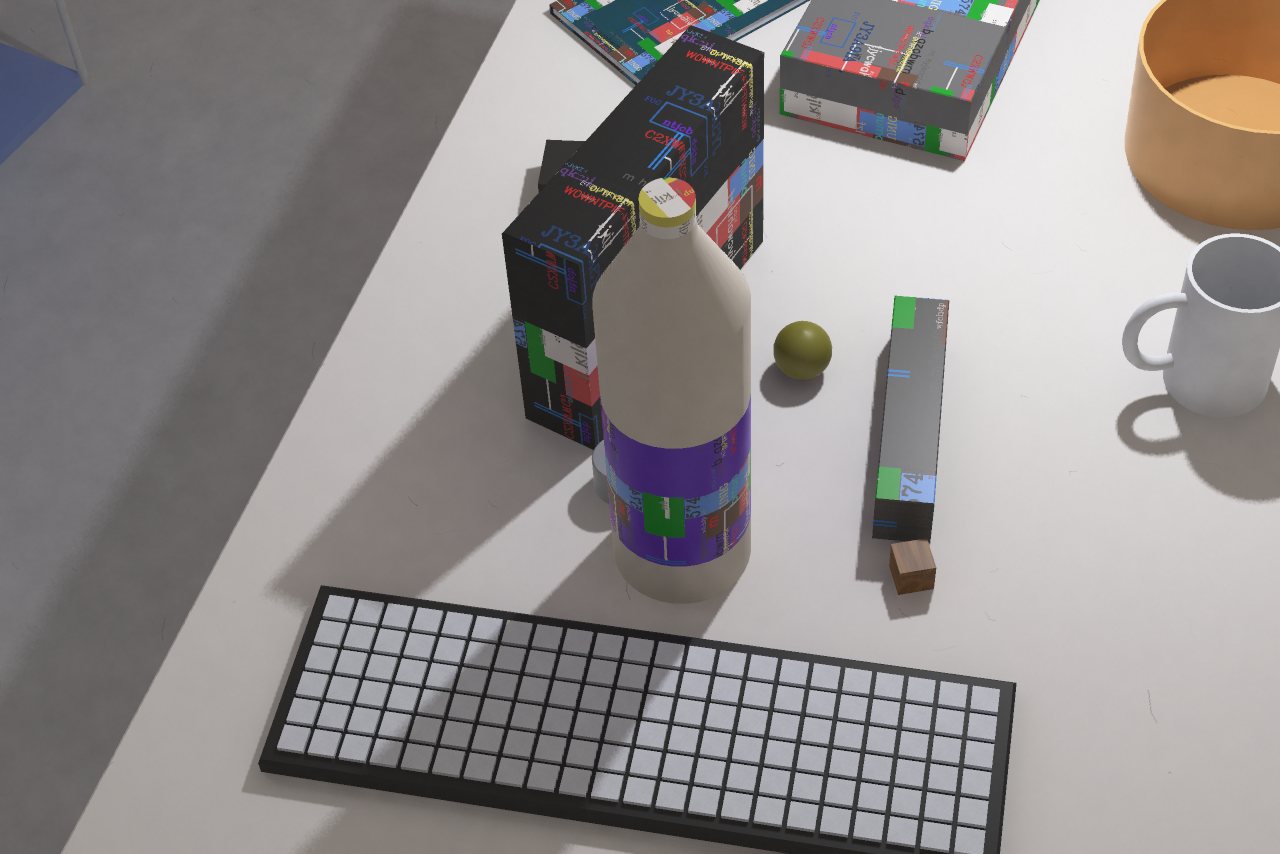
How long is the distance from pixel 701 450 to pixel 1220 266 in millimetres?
405

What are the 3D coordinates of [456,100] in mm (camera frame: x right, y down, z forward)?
(-235, -418, 2693)

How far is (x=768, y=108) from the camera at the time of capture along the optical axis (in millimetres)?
1605

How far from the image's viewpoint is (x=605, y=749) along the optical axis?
1.234 metres

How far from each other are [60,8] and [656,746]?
1742 mm

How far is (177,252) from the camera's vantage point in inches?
100.01

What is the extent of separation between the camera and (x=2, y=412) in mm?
2390

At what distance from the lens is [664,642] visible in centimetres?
128.0

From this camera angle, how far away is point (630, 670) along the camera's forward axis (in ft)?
4.161

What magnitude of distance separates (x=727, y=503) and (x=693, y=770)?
0.159m

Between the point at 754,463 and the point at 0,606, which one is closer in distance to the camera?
the point at 754,463

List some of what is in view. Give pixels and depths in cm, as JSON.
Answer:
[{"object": "bottle", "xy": [675, 402], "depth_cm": 116.7}, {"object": "box", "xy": [911, 420], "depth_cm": 135.0}]

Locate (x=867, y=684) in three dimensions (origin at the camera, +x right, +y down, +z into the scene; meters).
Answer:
(0.136, 0.153, 1.255)

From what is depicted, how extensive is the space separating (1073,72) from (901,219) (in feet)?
0.689

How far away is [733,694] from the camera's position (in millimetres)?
1255

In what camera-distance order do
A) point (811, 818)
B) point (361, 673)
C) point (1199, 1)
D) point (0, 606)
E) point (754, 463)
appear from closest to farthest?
point (811, 818) → point (361, 673) → point (754, 463) → point (1199, 1) → point (0, 606)

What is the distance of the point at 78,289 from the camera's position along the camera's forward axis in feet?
8.228

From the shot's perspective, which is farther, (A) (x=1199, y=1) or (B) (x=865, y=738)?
(A) (x=1199, y=1)
